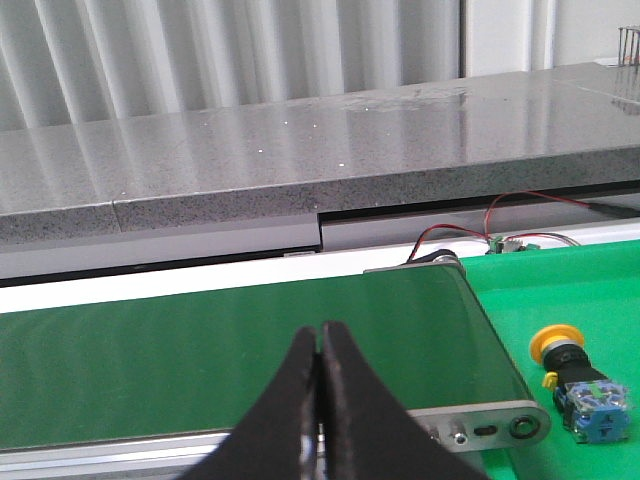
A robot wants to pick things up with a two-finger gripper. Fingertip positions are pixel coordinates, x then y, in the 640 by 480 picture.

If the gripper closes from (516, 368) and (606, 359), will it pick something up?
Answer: Yes

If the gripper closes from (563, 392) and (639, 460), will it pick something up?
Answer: No

